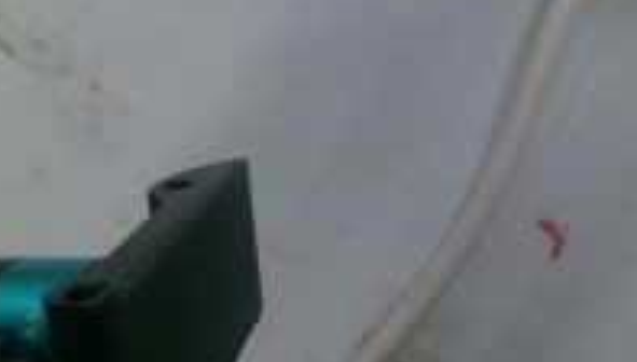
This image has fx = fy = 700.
viewer distance to the point at (x=499, y=40) ... 0.187 m
the point at (x=512, y=121) depth ... 0.183 m
depth order the point at (x=512, y=166) vs the point at (x=69, y=166) - farther ... the point at (x=69, y=166)
viewer distance to the point at (x=182, y=298) ... 0.089 m
the point at (x=496, y=69) z distance from camera ... 0.187 m
distance from camera to the point at (x=50, y=182) ... 0.225 m
